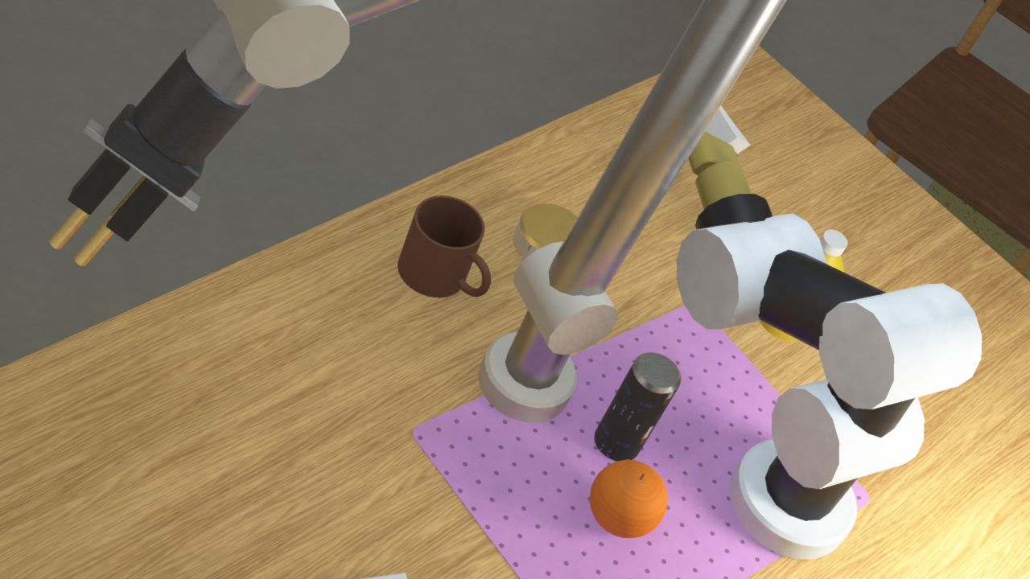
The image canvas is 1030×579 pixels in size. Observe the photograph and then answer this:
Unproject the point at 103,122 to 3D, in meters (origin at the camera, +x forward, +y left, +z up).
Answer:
(3.070, 0.822, 0.333)

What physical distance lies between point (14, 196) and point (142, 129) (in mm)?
1869

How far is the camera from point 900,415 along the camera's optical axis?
1520 millimetres

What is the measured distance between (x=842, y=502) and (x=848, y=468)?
154 millimetres

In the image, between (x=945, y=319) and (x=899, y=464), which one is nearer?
(x=945, y=319)

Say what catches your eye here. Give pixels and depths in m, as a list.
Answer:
- can (637, 406): 1.589 m

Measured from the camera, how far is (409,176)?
322.0 cm

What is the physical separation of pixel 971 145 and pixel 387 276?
171.3 cm

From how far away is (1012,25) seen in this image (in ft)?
14.112

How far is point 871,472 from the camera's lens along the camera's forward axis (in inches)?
61.82

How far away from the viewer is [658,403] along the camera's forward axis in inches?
62.28

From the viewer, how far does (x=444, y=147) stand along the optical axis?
10.854ft

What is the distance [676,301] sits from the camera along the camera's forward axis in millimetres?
1852

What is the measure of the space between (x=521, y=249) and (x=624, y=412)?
0.967 feet

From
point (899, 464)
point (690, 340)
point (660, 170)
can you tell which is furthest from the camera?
point (690, 340)

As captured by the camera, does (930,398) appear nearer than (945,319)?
No

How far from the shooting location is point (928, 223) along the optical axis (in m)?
2.089

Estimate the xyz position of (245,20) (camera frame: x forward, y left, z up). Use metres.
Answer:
(1.081, 0.190, 0.189)
